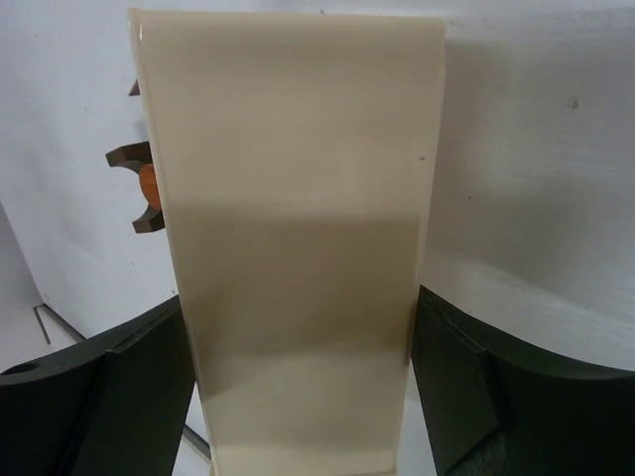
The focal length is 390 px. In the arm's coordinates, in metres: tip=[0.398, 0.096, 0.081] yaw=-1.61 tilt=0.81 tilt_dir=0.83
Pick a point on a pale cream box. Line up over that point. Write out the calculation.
Pale cream box: pixel (293, 218)
Going straight down, the gripper lands at: (305, 291)
Gap right in the picture ~ 0.019 m, after correcting for the viewing angle (in raw pixels, the point is left of the landing spot)
Gap up in the picture ~ 0.041 m
Picture right, in the arm's axes = (cos(yaw), sin(yaw)) = (cos(-1.61), sin(-1.61)) = (-0.039, -0.999)
Picture up, in the arm's axes = (-sin(yaw), cos(yaw)) = (0.999, -0.039)
Move = gap right * picture right + gap up * picture up = 0.019 * (-0.039, -0.999) + 0.041 * (0.999, -0.039) = (0.040, -0.021) m
New position = tip + move = (0.398, 0.096) + (0.040, -0.021) = (0.438, 0.075) m
Length of the move = sqrt(0.040**2 + (-0.021)**2) = 0.045 m
Lined up before moving (within 0.02 m)? 0.045 >= 0.02, so no
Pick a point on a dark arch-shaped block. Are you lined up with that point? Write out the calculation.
Dark arch-shaped block: pixel (131, 159)
Going straight down, the gripper lands at: (305, 291)
Gap right in the picture ~ -0.173 m
Gap up in the picture ~ 0.028 m
Picture right, in the arm's axes = (cos(yaw), sin(yaw)) = (cos(-1.61), sin(-1.61)) = (-0.039, -0.999)
Picture up, in the arm's axes = (-sin(yaw), cos(yaw)) = (0.999, -0.039)
Move = gap right * picture right + gap up * picture up = -0.173 * (-0.039, -0.999) + 0.028 * (0.999, -0.039) = (0.035, 0.172) m
New position = tip + move = (0.398, 0.096) + (0.035, 0.172) = (0.433, 0.268) m
Length of the move = sqrt(0.035**2 + 0.172**2) = 0.176 m
Lined up (within 0.02 m)? 0.176 >= 0.02, so no
